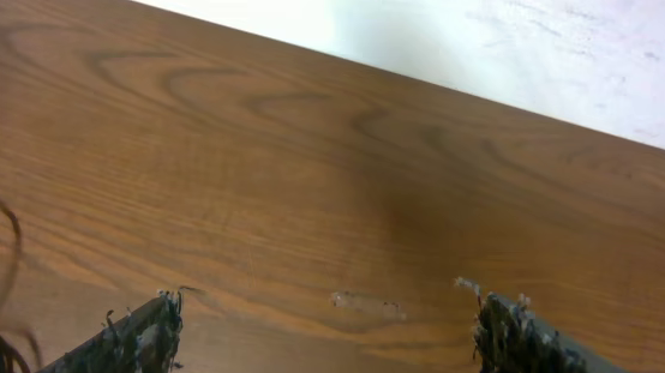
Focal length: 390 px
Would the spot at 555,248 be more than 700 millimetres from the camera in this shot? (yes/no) No.
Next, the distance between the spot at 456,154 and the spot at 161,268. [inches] 14.5
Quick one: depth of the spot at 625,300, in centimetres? 45.8
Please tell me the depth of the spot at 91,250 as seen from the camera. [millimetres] 382
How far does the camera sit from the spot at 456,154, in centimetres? 49.7
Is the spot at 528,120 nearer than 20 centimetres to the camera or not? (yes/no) No.
